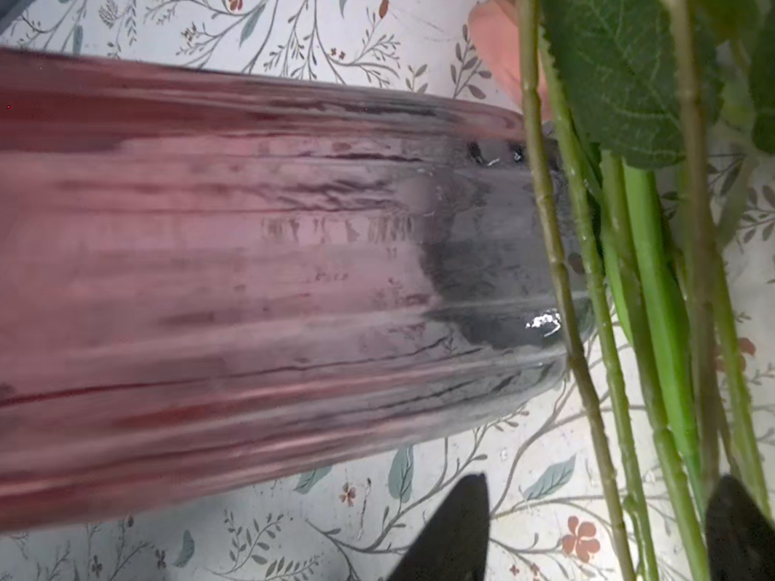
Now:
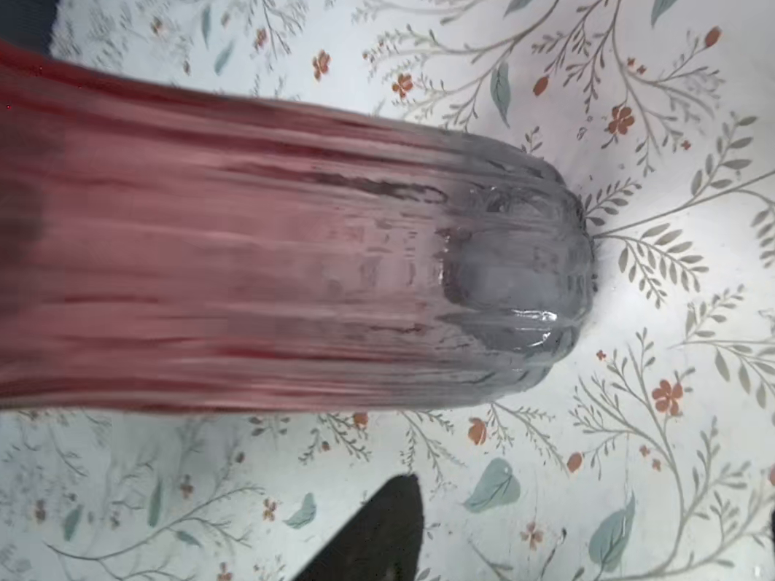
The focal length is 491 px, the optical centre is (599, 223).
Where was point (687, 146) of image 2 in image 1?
hidden
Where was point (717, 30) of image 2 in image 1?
[386, 0]
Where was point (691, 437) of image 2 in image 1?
hidden
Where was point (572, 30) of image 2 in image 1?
[288, 40]
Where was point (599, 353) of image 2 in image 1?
hidden
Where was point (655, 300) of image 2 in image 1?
hidden
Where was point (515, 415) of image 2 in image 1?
hidden
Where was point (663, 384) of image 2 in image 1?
hidden
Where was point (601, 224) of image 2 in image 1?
hidden
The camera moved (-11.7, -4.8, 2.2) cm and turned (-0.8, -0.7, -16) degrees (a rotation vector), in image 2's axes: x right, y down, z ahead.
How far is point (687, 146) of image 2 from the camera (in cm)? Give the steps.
Same point in image 1: hidden, so can't triangulate
Estimated depth ≈ 20.9 cm
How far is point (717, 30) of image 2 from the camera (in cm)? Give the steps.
Same point in image 1: (386, 0)
Lens distortion: small, but non-square pixels can throw off triangulation
Estimated depth ≈ 20.9 cm
